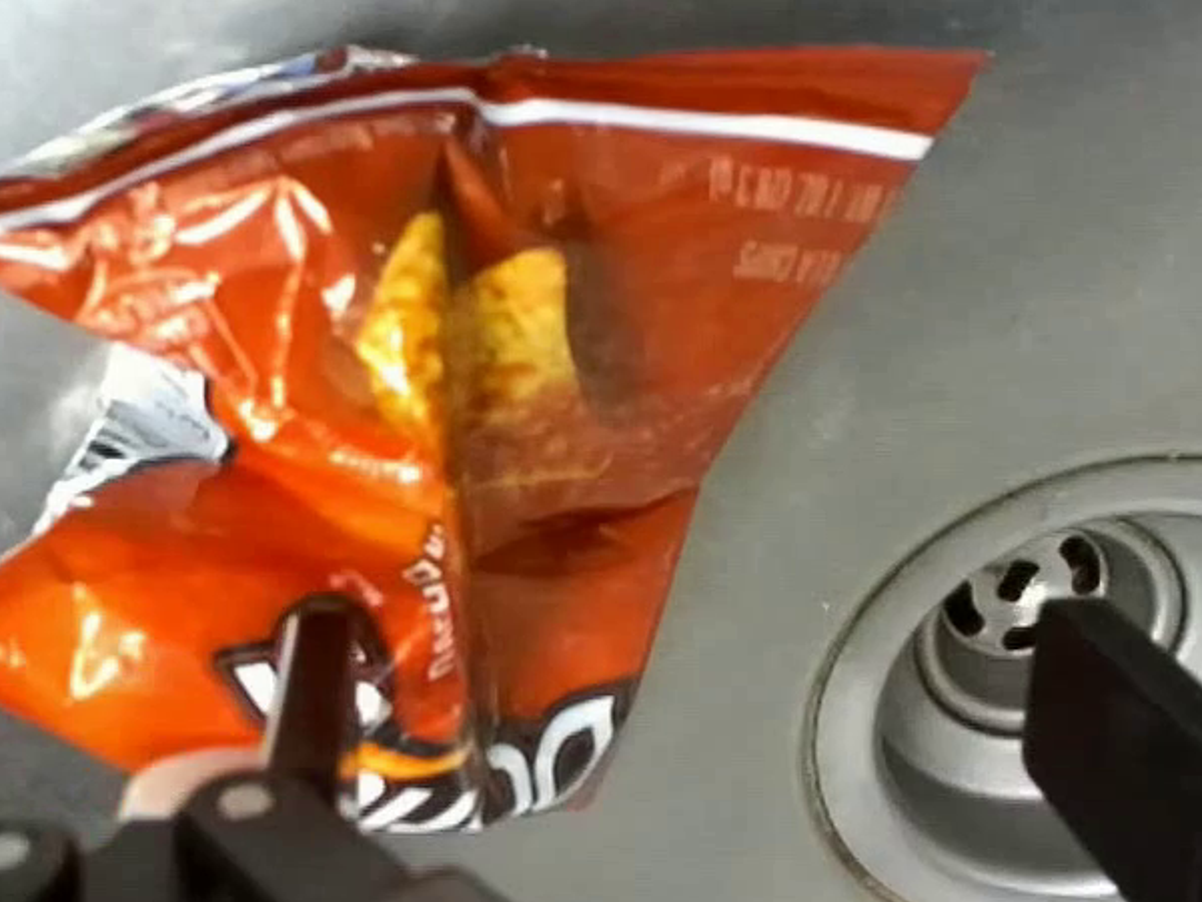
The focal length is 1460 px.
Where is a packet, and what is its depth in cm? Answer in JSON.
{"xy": [451, 279], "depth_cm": 17.4}
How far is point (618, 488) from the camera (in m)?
0.21
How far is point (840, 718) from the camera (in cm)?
28.3
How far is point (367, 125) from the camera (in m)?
0.17
